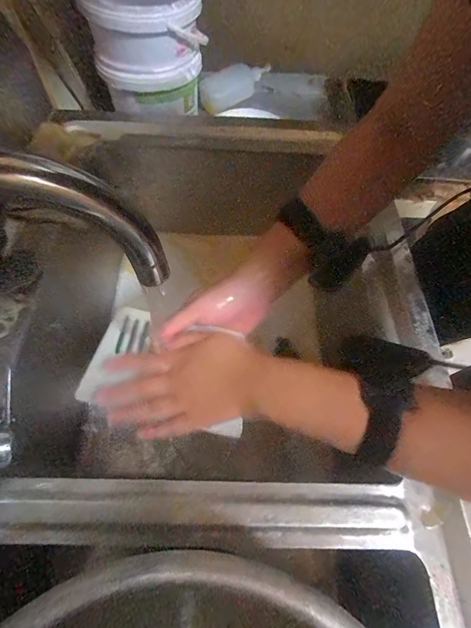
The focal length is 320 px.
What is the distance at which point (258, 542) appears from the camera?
274 millimetres

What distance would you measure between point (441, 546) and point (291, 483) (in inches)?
5.48

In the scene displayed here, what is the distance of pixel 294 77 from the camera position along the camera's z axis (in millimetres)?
848

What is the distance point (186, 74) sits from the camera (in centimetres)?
61.2

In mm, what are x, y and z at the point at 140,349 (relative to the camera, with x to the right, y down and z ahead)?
(-102, 38, 342)

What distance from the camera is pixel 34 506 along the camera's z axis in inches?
11.06

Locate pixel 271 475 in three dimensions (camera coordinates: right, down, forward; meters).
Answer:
(0.034, 0.152, 0.302)

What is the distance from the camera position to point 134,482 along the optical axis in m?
0.295

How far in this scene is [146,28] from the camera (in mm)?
523

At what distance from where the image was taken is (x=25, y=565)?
25.7cm

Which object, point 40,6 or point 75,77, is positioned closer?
point 40,6

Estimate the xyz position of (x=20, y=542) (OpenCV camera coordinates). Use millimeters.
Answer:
(-177, 189, 264)

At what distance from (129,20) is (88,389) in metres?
0.577

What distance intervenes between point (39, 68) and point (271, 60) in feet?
1.836

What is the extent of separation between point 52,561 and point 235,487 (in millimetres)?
157

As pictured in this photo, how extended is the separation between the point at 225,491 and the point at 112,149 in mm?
551

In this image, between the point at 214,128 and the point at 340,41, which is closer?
the point at 214,128

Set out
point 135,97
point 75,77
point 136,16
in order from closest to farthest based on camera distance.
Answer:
point 136,16, point 135,97, point 75,77

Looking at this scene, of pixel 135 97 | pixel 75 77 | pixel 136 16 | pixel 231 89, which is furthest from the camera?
pixel 231 89

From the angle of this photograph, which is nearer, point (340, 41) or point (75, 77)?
point (75, 77)

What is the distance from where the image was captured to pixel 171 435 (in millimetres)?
316

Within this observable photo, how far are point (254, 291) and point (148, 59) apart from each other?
0.507m

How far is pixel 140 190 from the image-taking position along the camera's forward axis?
62.9 centimetres
